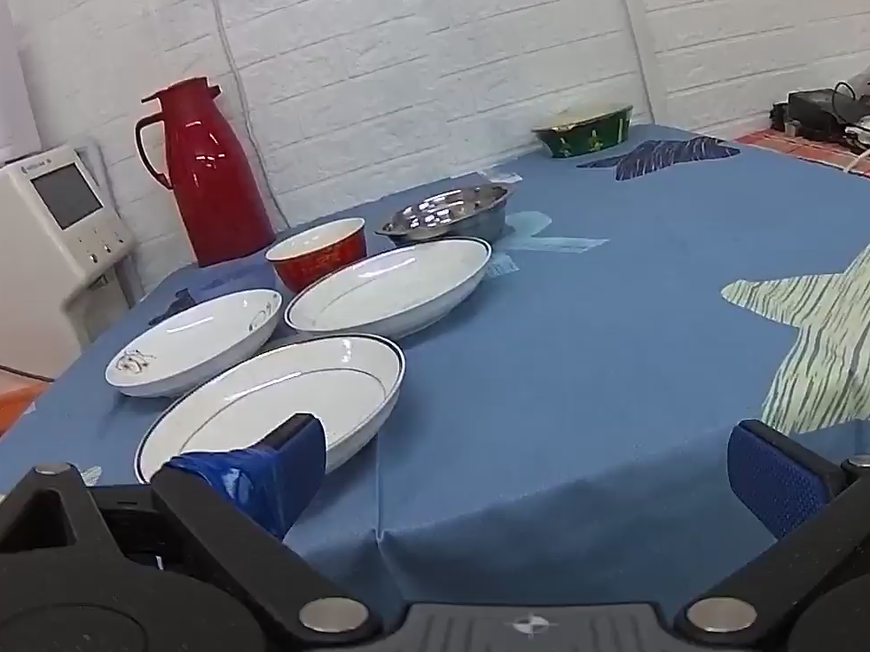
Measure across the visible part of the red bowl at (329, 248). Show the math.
Physical size ≈ 9.6 cm
Opposite edges: (278, 272), (364, 226)
Size in pixels = √((364 − 278)² + (272 − 226)²) = 98 px
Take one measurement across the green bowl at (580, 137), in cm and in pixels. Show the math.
Physical size ≈ 13.4 cm
Opposite edges: (544, 145), (629, 124)
Size in pixels = √((629 − 544)² + (145 − 124)²) = 88 px
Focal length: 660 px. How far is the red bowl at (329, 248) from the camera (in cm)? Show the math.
Distance from the camera = focal length × physical size / size in pixels = 660 × 9.6 / 98 = 64.7 cm
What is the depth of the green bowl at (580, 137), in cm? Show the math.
Distance from the camera = focal length × physical size / size in pixels = 660 × 13.4 / 88 = 100.5 cm
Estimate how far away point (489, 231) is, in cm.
63.9
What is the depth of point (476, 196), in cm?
69.8
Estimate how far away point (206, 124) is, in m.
0.94
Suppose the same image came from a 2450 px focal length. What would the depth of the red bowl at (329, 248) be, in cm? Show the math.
Distance from the camera = focal length × physical size / size in pixels = 2450 × 9.6 / 98 = 240.0 cm
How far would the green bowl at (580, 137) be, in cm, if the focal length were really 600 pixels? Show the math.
Distance from the camera = focal length × physical size / size in pixels = 600 × 13.4 / 88 = 91.4 cm
